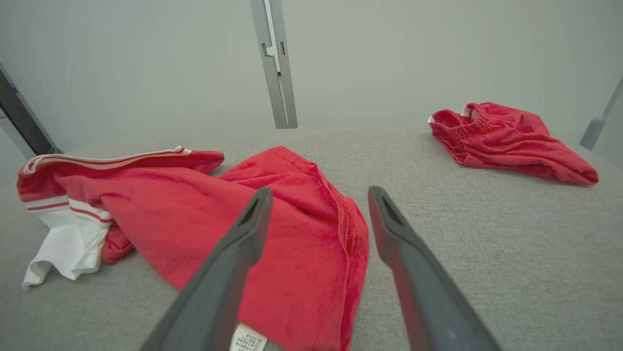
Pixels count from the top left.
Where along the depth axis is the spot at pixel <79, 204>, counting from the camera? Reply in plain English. The depth is 250 mm.
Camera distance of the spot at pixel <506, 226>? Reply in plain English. About 224 mm from the camera.
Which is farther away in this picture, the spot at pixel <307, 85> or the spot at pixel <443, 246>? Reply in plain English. The spot at pixel <307, 85> sits farther back.
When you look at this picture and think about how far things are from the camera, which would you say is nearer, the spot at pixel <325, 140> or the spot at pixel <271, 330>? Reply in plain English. The spot at pixel <271, 330> is closest.
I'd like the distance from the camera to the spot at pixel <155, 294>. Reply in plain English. Depth: 207 mm.
